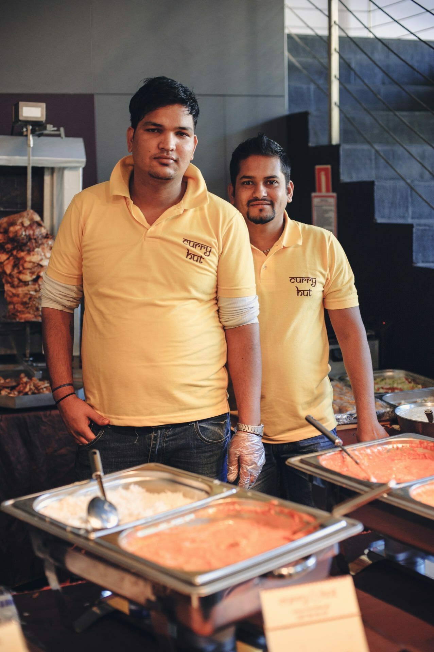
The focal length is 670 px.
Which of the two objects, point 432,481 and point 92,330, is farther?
point 92,330

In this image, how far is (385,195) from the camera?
3.74 m

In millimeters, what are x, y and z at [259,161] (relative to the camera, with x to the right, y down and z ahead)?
(136, -522, 2121)

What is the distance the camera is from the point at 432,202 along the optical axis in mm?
3980

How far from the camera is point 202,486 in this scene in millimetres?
1215

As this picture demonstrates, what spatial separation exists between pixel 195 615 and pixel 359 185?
10.7 feet

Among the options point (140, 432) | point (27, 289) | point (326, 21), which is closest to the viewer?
point (140, 432)

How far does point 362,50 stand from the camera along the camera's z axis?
12.0 ft

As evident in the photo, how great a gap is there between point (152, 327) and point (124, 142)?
2.50 m

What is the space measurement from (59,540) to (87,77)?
3397mm

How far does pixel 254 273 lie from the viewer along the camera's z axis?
2.04 meters

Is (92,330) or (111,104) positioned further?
(111,104)

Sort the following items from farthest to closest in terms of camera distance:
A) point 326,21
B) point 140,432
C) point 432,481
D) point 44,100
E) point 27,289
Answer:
point 326,21
point 44,100
point 27,289
point 140,432
point 432,481

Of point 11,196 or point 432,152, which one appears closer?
point 11,196

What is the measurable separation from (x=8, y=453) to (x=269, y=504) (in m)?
1.86

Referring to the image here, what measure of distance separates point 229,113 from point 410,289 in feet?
5.43

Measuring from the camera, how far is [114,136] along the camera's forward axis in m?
3.97

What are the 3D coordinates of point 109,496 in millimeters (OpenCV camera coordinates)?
(-193, 309, 1209)

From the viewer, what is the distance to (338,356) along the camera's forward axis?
337cm

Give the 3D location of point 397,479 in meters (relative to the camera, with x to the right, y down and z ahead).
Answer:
(0.38, 0.32, 1.39)

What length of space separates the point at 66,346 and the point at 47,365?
88 millimetres

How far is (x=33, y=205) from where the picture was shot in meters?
3.11

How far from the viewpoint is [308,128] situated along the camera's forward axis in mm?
4137
